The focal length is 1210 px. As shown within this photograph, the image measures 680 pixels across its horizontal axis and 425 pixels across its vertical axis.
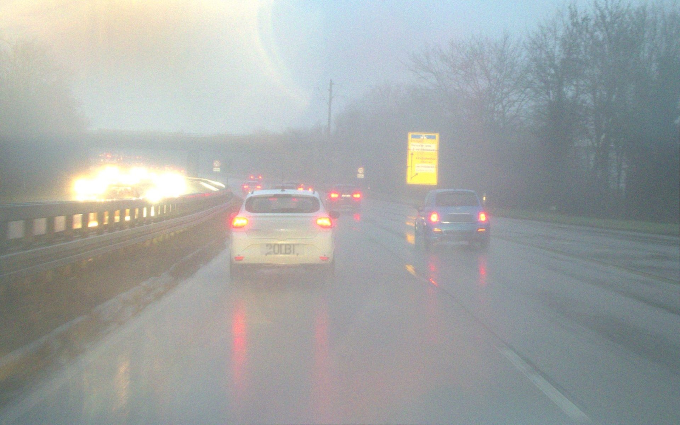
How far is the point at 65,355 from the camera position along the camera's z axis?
11.0m

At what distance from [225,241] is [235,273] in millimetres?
529

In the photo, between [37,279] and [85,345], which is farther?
[37,279]

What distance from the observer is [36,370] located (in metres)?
10.0

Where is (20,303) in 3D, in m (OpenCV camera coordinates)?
(-3.76, 1.12, 14.37)

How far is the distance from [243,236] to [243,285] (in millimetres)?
746

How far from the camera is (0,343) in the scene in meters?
11.0

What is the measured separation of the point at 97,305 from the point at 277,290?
15.4ft

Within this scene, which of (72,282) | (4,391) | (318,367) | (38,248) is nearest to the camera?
(4,391)

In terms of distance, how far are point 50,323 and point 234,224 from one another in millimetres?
6398

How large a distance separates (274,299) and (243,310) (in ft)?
1.64

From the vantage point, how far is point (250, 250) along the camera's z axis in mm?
18628

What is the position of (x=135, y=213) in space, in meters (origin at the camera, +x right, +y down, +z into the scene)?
(-3.97, 0.10, 23.83)

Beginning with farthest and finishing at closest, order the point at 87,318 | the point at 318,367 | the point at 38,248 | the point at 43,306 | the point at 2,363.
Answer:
the point at 318,367 → the point at 38,248 → the point at 43,306 → the point at 87,318 → the point at 2,363

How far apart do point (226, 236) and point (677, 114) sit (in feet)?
159

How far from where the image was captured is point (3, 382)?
352 inches

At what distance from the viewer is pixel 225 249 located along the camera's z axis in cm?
1864

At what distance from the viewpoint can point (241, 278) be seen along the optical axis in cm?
1862

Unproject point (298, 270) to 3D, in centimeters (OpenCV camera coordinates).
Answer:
(-60, 96, 1866)

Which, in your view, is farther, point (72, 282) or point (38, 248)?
point (72, 282)

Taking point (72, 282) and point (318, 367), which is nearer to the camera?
point (72, 282)

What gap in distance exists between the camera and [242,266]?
1864 cm

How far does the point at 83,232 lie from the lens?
18.6m
